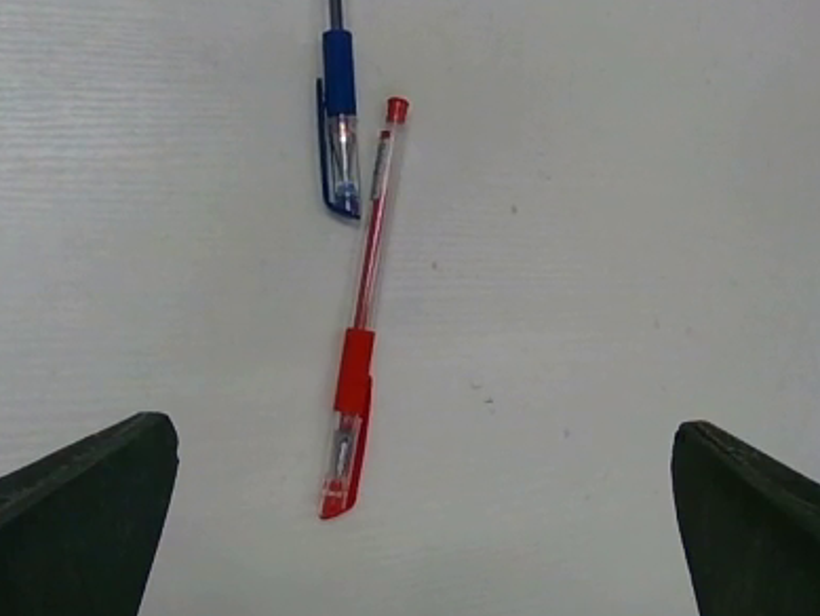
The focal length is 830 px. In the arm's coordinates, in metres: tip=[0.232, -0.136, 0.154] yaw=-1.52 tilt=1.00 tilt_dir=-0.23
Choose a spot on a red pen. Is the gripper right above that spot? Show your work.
Red pen: pixel (357, 353)
Spot straight below the gripper: (269, 413)
Offset right in the picture ≈ 0.028 m
Offset up in the picture ≈ 0.021 m
Picture right, in the arm's axes = (cos(yaw), sin(yaw)) = (cos(-1.52), sin(-1.52)) = (0.051, -0.999)
Picture up, in the arm's axes = (-sin(yaw), cos(yaw)) = (0.999, 0.051)
Move = offset right × picture right + offset up × picture up = 0.028 × (0.051, -0.999) + 0.021 × (0.999, 0.051) = (0.022, -0.027) m
Goal = tip + move = (0.232, -0.136) + (0.022, -0.027) = (0.254, -0.163) m
Length of the move = √(0.022² + (-0.027)²) = 0.035 m
Lined up (within 0.02 m)? 0.035 ≥ 0.02, so no
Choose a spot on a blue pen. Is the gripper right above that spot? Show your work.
Blue pen: pixel (338, 148)
Spot straight below the gripper: (269, 413)
Offset right in the picture ≈ 0.020 m
Offset up in the picture ≈ 0.091 m
Picture right, in the arm's axes = (cos(yaw), sin(yaw)) = (cos(-1.52), sin(-1.52)) = (0.051, -0.999)
Picture up, in the arm's axes = (-sin(yaw), cos(yaw)) = (0.999, 0.051)
Move = offset right × picture right + offset up × picture up = 0.020 × (0.051, -0.999) + 0.091 × (0.999, 0.051) = (0.092, -0.015) m
Goal = tip + move = (0.232, -0.136) + (0.092, -0.015) = (0.324, -0.151) m
Length of the move = √(0.092² + (-0.015)²) = 0.093 m
Lined up (within 0.02 m)? 0.093 ≥ 0.02, so no
